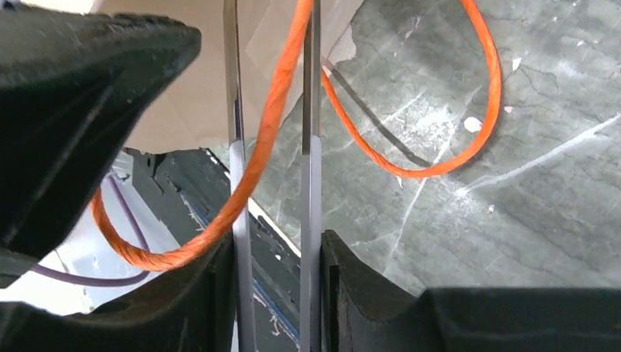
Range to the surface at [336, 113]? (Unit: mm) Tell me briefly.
About 221 mm from the camera.
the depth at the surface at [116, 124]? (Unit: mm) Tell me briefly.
I'd estimate 105 mm.
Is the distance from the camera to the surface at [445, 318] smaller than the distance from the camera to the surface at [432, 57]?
Yep.
